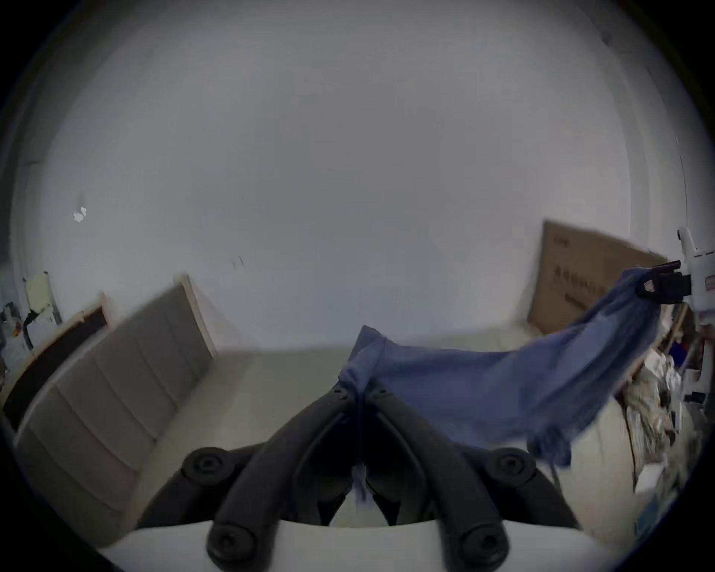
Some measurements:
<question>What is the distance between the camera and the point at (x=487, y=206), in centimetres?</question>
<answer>The point at (x=487, y=206) sits about 61.5 centimetres away.</answer>
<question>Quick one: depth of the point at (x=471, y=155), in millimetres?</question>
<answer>Somewhere near 552 millimetres.</answer>
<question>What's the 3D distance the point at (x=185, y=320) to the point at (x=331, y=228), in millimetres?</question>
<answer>The distance is about 681 millimetres.</answer>
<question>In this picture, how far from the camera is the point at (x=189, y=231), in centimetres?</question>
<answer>61.7 centimetres, roughly.</answer>
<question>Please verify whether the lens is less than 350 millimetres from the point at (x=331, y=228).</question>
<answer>nope</answer>
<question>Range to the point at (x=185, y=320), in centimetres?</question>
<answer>That's 65.4 centimetres.</answer>
